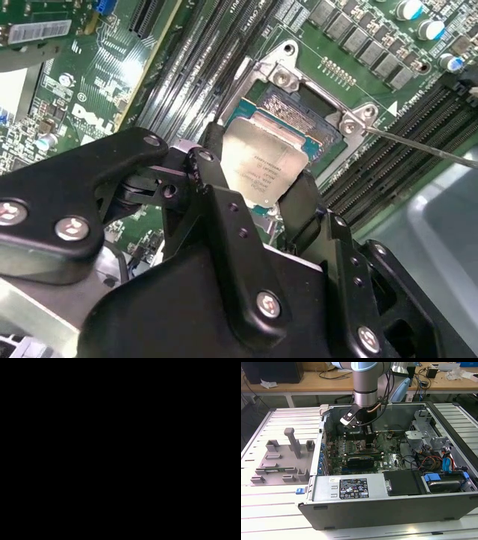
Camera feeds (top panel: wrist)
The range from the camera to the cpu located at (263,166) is 15.1 centimetres.
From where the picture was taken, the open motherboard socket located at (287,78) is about 15.2 centimetres away.
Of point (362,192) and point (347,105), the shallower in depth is point (347,105).
